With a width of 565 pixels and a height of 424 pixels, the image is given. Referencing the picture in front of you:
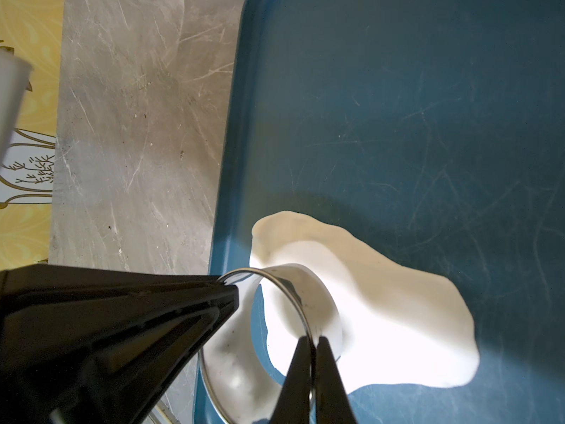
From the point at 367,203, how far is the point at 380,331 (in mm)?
70

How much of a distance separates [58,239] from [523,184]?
0.659m

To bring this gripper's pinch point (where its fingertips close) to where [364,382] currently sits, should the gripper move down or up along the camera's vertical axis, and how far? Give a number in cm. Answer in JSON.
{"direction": "down", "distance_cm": 4.3}

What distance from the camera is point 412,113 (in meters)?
0.123

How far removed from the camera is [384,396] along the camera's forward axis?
13.2cm

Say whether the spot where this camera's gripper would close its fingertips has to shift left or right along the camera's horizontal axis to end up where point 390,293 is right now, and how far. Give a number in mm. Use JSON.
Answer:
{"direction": "right", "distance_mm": 51}

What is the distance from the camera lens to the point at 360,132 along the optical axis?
140 mm

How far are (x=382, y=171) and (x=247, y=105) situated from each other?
4.80 inches

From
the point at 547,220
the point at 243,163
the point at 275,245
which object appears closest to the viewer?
the point at 547,220

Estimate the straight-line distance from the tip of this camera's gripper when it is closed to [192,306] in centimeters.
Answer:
6.1

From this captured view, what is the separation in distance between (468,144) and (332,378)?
11.5 cm

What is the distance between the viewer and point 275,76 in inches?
7.10

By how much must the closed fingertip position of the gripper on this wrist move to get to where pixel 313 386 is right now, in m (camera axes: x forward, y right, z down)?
(-0.016, -0.001, 0.002)

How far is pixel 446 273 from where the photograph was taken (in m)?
0.114

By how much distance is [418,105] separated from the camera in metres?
0.122

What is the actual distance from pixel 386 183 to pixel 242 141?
121 mm

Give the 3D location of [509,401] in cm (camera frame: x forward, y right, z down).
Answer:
(9.9, 10.6, 8.3)

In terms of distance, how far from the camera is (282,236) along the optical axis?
17.5cm

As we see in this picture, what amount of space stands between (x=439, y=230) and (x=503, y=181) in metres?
0.034

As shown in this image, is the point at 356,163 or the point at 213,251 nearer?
the point at 356,163

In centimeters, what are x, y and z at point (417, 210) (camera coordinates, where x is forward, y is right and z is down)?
(12.2, 7.4, -0.1)

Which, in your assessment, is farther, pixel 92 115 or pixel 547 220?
pixel 92 115

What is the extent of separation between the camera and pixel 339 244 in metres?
0.148

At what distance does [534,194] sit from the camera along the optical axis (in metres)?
0.093

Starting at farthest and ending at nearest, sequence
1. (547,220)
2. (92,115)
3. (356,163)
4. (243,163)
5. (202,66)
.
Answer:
(92,115), (202,66), (243,163), (356,163), (547,220)

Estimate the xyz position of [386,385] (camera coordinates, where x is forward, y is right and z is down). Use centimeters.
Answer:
(13.1, 6.0, 9.3)

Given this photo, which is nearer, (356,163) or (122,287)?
(122,287)
